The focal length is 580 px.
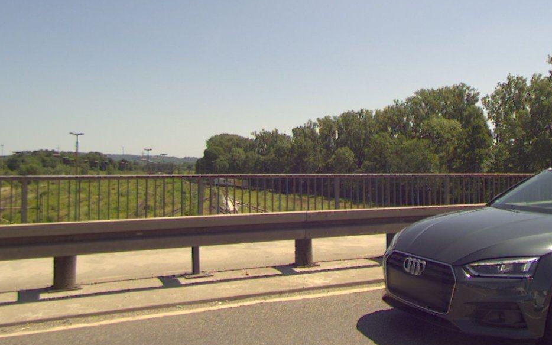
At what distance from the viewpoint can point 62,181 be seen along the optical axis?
8503 millimetres

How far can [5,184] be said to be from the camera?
26.9 ft

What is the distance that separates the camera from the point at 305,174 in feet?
33.6

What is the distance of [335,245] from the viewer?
8.04 metres

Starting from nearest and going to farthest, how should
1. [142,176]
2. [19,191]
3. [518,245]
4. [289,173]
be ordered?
[518,245] → [19,191] → [142,176] → [289,173]

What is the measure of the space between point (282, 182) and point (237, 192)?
2.49 feet

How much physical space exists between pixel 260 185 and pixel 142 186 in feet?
6.26

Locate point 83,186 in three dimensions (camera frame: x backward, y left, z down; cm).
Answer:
(-864, 273, 19)

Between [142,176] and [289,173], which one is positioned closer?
[142,176]

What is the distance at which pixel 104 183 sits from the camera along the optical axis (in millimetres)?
8783

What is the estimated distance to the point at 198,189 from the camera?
9.36 meters

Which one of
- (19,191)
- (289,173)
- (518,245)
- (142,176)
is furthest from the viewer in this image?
(289,173)

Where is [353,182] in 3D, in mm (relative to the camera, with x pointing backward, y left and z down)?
(-10430, -1419, 167)

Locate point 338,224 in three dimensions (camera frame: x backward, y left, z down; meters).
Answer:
(-6.94, -0.76, 0.59)

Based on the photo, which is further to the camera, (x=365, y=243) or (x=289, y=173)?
(x=289, y=173)

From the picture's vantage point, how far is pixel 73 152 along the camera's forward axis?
49.0 meters

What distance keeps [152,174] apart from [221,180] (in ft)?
3.62

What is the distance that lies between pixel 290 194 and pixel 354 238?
5.86 feet

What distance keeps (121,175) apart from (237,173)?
185 cm

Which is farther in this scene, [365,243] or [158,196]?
[158,196]

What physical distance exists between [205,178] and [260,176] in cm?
91

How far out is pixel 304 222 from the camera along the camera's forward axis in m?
6.79

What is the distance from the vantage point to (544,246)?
4.29 m
